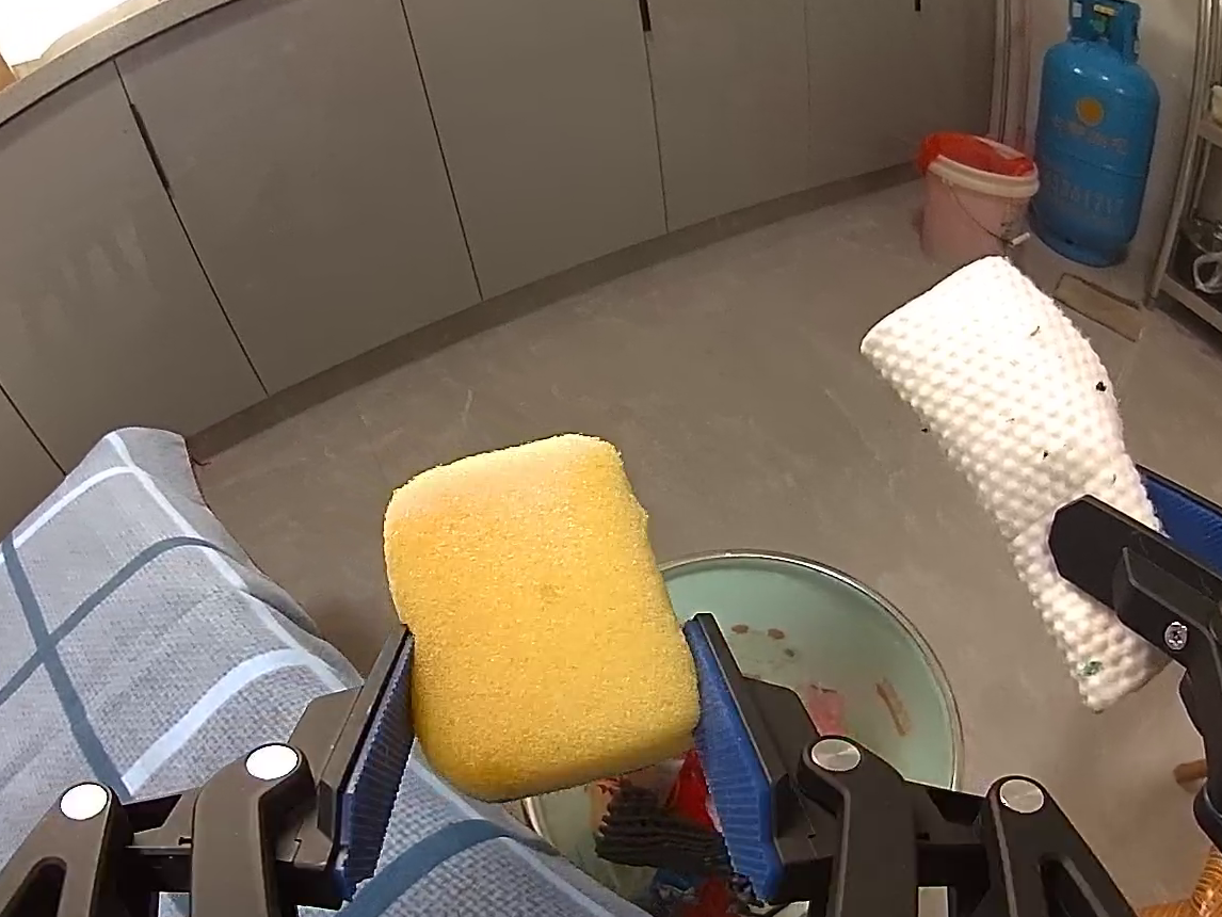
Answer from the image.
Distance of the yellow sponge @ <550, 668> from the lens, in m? Approximately 0.106 metres.
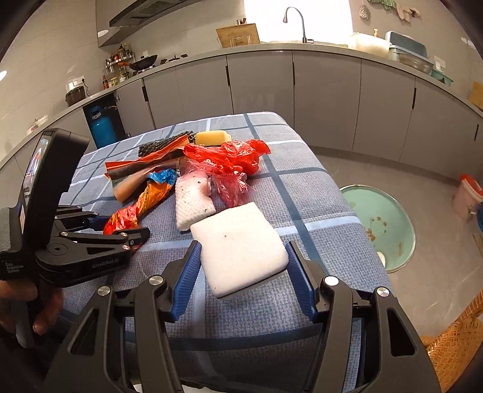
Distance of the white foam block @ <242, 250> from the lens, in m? Approximately 0.114 metres.
